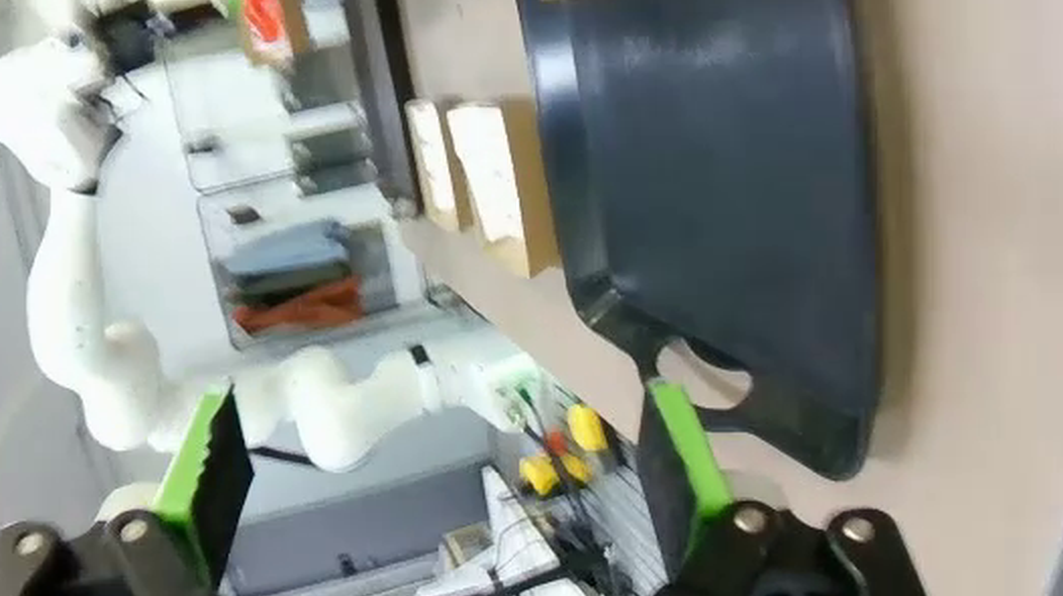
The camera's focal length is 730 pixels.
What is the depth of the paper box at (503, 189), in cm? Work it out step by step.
True span ~ 14.9 cm
Opposite edges: (488, 104), (518, 273)
Apparent span = sqrt((518 - 488)**2 + (273 - 104)**2) = 172 px
Distance = focal length * true span / apparent span = 730 * 14.9 / 172 = 63.2 cm
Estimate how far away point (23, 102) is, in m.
0.794
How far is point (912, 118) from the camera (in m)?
0.225
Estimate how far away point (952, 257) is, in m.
0.217
